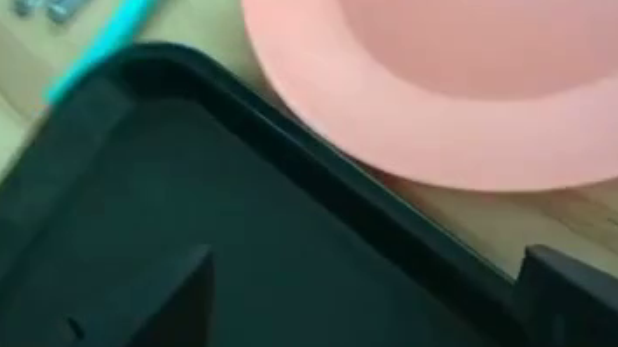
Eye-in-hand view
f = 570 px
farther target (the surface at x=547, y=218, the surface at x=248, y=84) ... surface at x=248, y=84
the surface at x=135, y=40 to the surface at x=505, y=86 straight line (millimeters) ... 201
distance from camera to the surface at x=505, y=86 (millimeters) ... 222
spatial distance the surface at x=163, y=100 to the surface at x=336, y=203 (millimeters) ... 115
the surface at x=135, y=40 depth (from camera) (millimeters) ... 316
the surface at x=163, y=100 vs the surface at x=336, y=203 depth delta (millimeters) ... 60
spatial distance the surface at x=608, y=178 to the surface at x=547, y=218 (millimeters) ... 25
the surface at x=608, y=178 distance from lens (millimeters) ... 192
